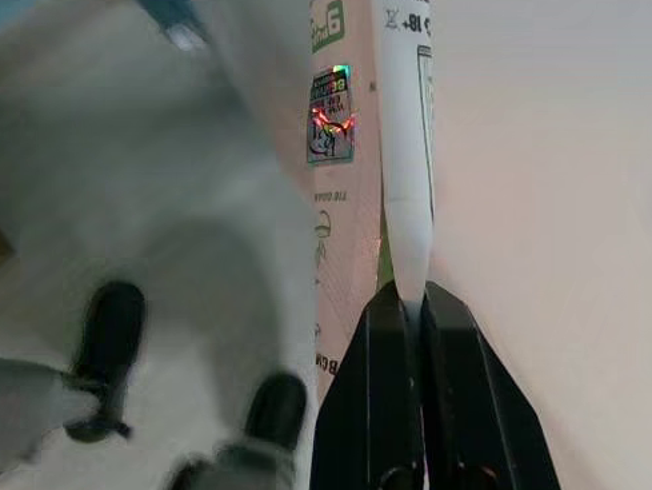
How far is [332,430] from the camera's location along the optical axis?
70mm

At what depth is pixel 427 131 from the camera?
0.331ft

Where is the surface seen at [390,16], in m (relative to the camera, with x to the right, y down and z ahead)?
(0.012, -0.044, 0.102)

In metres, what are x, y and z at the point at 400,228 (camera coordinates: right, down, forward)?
(0.013, -0.003, 0.096)

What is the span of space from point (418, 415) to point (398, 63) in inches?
2.54

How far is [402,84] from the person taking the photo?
0.101 meters

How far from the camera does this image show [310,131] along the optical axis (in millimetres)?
147

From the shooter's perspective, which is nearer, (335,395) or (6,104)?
(335,395)

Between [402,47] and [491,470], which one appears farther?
[402,47]

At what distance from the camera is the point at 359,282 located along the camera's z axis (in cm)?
12.1

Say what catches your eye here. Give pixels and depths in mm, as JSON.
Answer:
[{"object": "thin white card", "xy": [403, 116], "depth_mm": 100}, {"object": "flat white printed card package", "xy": [399, 91], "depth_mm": 101}]

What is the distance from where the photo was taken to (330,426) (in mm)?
71

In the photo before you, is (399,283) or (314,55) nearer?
(399,283)

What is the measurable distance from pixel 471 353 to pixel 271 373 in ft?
2.089

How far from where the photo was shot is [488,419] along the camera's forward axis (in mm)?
69

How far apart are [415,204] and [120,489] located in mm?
703

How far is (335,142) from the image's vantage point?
0.133 metres
